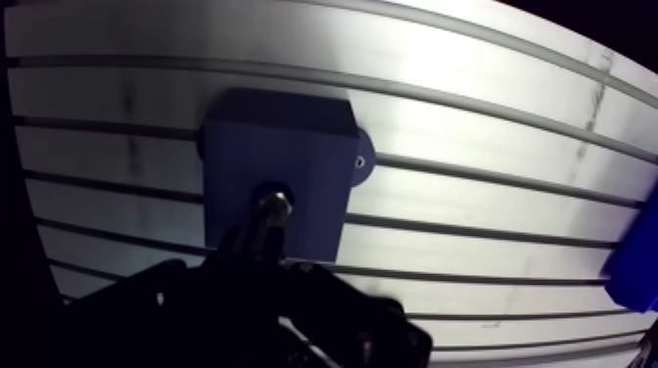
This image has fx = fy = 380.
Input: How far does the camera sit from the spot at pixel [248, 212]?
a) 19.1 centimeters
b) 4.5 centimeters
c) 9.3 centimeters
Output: a) 19.1 centimeters
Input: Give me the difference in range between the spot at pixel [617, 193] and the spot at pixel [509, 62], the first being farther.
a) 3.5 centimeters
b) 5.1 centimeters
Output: b) 5.1 centimeters
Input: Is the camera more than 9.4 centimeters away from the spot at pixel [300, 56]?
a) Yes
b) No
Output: a) Yes
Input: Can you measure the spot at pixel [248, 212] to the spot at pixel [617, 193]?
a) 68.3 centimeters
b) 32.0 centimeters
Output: b) 32.0 centimeters
